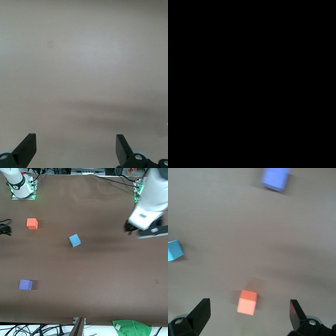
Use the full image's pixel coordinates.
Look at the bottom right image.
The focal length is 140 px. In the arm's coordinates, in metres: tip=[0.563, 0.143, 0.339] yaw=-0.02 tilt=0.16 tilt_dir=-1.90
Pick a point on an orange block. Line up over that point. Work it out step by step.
Orange block: at (247, 302)
Spot straight below the gripper: (261, 243)
Gap right in the picture: about -0.051 m
Gap up in the picture: about -0.209 m
Picture right, in the arm's axes = (cos(yaw), sin(yaw)) = (cos(-0.02), sin(-0.02)) = (1.000, -0.020)
Picture up, in the arm's axes = (-sin(yaw), cos(yaw)) = (0.020, 1.000)
Move = gap right * picture right + gap up * picture up = -0.051 * (1.000, -0.020) + (-0.209) * (0.020, 1.000) = (-0.055, -0.208) m
New position = tip + move = (0.563, 0.143) + (-0.055, -0.208) = (0.508, -0.065) m
Length of the move = sqrt((-0.055)^2 + (-0.208)^2) = 0.215 m
Lined up to begin with (within 0.02 m)? 0.215 >= 0.02, so no
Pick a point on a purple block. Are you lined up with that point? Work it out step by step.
Purple block: at (275, 177)
Spot straight below the gripper: (261, 243)
Gap right in the picture: about 0.045 m
Gap up in the picture: about 0.199 m
Picture right, in the arm's axes = (cos(yaw), sin(yaw)) = (cos(-0.02), sin(-0.02)) = (1.000, -0.020)
Picture up, in the arm's axes = (-sin(yaw), cos(yaw)) = (0.020, 1.000)
Move = gap right * picture right + gap up * picture up = 0.045 * (1.000, -0.020) + 0.199 * (0.020, 1.000) = (0.049, 0.198) m
New position = tip + move = (0.563, 0.143) + (0.049, 0.198) = (0.612, 0.341) m
Length of the move = sqrt(0.049^2 + 0.198^2) = 0.204 m
Lined up (within 0.02 m)? 0.204 >= 0.02, so no
